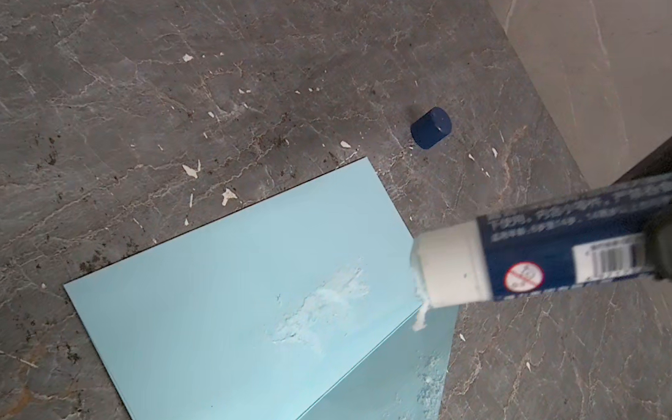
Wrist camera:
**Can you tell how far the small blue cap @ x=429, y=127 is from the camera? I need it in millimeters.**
361

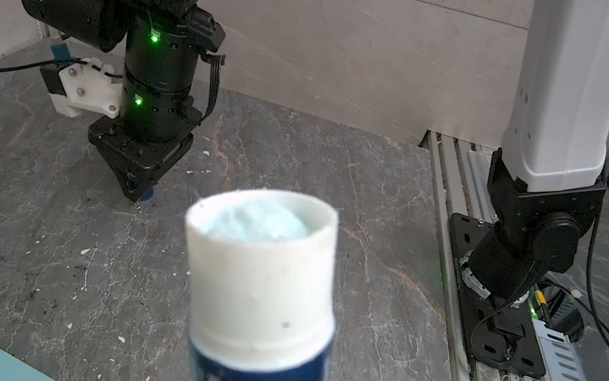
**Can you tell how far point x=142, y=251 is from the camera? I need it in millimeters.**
351

